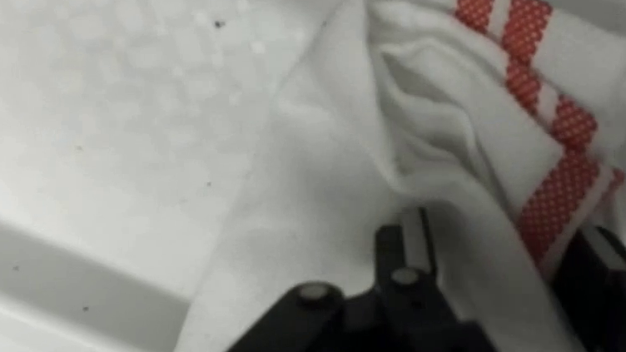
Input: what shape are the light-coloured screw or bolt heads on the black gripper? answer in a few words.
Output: round
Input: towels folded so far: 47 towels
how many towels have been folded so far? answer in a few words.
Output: 47 towels
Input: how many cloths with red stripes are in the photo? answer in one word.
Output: one
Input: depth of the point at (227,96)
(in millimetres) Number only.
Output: 179
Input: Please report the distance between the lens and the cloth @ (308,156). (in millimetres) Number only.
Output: 164
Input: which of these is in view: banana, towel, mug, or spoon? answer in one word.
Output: towel
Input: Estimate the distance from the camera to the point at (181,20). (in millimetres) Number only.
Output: 172
